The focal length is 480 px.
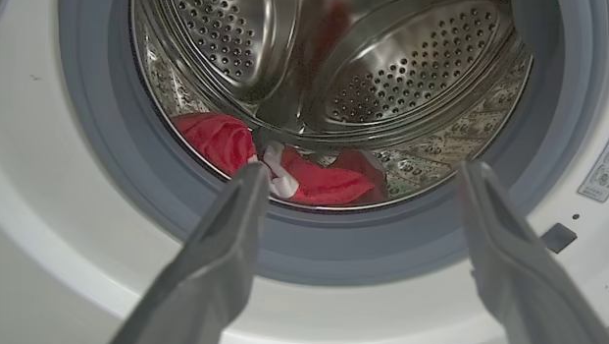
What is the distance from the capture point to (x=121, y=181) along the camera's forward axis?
36.1 centimetres

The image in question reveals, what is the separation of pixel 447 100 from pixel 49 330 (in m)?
0.561

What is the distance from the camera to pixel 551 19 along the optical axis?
0.290 metres

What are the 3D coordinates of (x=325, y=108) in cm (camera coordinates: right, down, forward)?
(3.2, -9.8, 75.3)

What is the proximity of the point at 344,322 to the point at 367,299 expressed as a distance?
0.034m

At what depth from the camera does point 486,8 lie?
642mm

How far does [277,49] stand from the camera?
69.6 centimetres

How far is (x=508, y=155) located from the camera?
0.362 metres

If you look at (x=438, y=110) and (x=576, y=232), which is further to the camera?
(x=438, y=110)

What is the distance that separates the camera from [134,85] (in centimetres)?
39.4

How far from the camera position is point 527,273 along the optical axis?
0.233 ft

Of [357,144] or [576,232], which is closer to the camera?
[576,232]

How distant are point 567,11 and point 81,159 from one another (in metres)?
0.331

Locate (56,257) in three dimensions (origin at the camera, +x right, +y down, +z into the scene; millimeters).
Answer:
(-185, 63, 394)

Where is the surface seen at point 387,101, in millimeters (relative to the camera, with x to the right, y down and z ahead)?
(129, -109, 738)

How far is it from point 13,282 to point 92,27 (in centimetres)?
21.9

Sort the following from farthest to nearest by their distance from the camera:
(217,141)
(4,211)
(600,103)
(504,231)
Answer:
(217,141), (4,211), (600,103), (504,231)

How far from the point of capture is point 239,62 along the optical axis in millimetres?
721

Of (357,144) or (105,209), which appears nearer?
(105,209)

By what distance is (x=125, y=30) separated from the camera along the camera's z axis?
0.368 m

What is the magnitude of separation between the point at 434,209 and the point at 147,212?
0.227 metres

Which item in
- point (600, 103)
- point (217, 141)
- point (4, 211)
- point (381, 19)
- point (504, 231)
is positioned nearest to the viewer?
point (504, 231)
